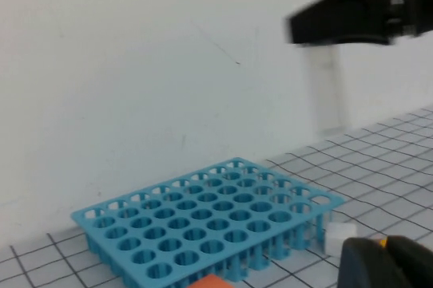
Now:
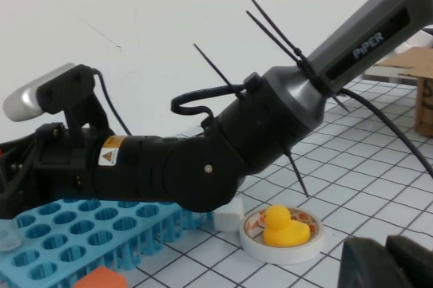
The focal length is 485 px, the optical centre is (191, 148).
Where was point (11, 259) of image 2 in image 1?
[130, 256]
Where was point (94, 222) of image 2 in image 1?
[206, 231]
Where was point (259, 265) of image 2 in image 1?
out of view
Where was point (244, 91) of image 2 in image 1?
moved
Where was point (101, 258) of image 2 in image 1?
[212, 267]
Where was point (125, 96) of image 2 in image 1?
[238, 112]
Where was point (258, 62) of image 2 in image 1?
[376, 86]
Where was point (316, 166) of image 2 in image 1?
out of view
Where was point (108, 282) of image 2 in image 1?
out of view
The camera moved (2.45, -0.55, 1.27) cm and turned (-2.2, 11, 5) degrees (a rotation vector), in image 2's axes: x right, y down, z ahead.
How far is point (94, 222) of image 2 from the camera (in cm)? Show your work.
In image 1: (206, 231)
Lens distortion: small
Corrected for the turn = (206, 231) rotated by (2.2, -11, -5) degrees = (119, 215)
Disparity in x = 119 − 94 = 25 px
Pixels from centre = 119 − 191 = -72 px
Depth = (focal length × move right − pixels from centre × move ahead) / disparity = (485 × 2.45 − (-72) × 1.27) / 25 = (1188.25 − (-91.44)) / 25 = 1279.69 / 25 = 51.2 cm
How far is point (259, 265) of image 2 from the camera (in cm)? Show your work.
In image 1: out of view, so can't triangulate
Depth ≈ 51.0 cm
